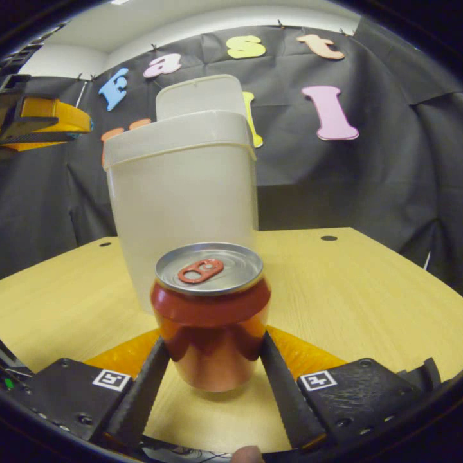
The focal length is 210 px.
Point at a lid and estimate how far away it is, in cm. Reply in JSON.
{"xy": [205, 269], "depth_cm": 10.1}
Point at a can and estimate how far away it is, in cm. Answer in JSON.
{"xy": [211, 293], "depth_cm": 8.4}
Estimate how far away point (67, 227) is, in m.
0.98
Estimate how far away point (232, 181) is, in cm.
23.1
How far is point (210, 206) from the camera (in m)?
0.23
